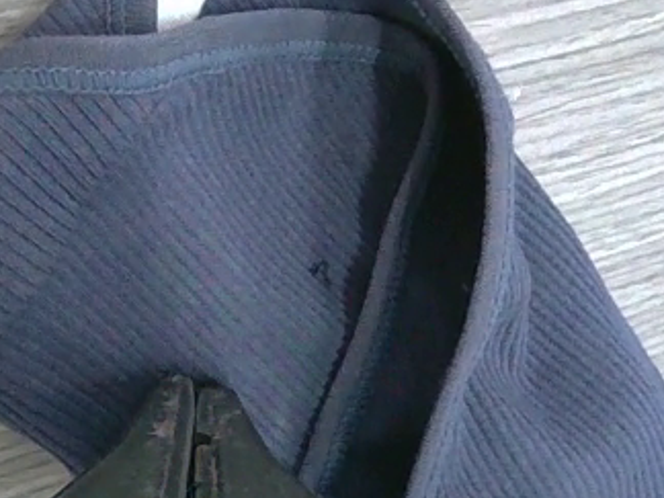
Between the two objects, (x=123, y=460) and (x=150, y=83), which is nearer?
(x=123, y=460)

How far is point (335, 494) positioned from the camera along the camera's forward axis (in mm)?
156

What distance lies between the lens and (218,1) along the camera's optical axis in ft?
0.47

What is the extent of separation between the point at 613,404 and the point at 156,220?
9.2 centimetres

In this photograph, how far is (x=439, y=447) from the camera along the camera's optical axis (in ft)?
0.49

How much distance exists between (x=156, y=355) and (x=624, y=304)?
100 mm

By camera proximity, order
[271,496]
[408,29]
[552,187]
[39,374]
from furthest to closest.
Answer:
[552,187]
[408,29]
[39,374]
[271,496]

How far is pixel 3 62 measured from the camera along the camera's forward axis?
122 millimetres

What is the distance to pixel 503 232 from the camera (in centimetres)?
15.4

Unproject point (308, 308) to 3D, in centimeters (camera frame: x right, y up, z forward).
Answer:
(-0.5, -1.0, 15.2)

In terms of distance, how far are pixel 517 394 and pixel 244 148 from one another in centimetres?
6.6

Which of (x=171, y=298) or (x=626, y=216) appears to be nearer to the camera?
(x=171, y=298)

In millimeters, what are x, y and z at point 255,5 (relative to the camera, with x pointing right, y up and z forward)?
(-13, 39, 145)

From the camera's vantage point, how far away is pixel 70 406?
5.22 inches

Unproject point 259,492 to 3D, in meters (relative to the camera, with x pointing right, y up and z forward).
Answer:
(-0.008, -0.026, 0.092)

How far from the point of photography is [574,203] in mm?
179

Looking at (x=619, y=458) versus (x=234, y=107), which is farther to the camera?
(x=619, y=458)

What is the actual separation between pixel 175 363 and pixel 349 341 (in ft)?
0.11

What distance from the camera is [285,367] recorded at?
0.492 feet

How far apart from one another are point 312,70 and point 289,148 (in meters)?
0.01

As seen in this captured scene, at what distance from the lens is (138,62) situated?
0.13 metres

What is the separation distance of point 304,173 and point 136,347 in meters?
0.04

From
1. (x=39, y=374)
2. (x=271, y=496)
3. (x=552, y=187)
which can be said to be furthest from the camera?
(x=552, y=187)
